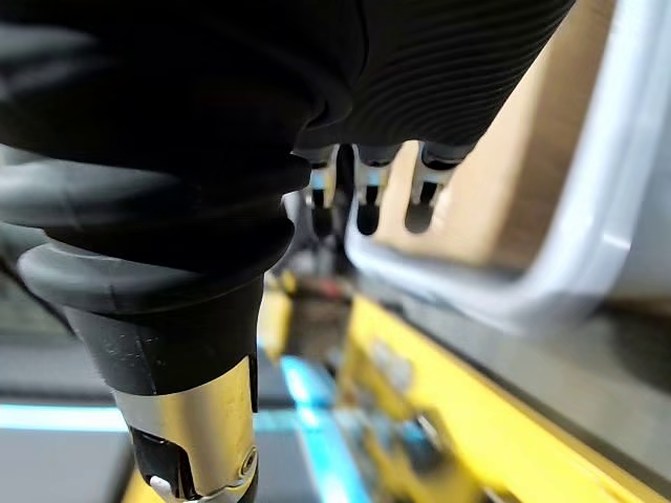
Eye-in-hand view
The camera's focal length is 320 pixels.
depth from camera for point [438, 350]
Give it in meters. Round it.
Depth: 0.64 m.
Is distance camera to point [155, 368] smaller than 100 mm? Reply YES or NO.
YES
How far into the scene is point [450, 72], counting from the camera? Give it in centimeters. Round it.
7 cm.
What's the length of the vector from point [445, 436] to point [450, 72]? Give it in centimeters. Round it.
Around 64 cm.
